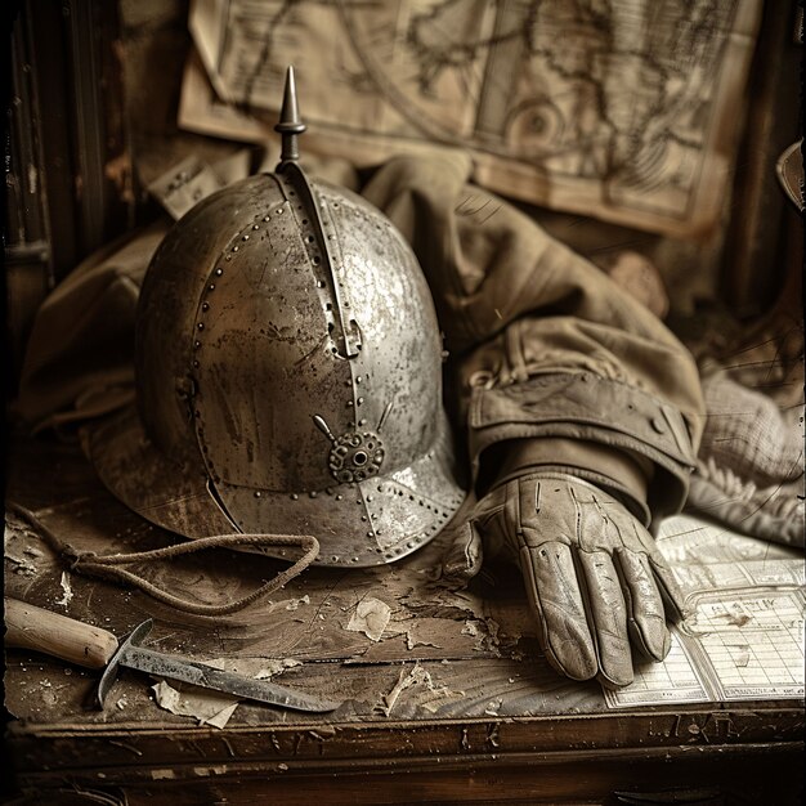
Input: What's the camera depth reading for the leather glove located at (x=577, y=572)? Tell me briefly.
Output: Looks like 923 millimeters.
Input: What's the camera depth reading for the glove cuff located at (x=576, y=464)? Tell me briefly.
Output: Looks like 1001 millimeters.
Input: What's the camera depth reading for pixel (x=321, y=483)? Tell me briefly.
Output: Looks like 972 millimeters.
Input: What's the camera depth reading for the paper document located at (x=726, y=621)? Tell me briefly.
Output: Looks like 947 millimeters.
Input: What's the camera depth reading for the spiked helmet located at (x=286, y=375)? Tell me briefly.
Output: Looks like 950 millimeters.
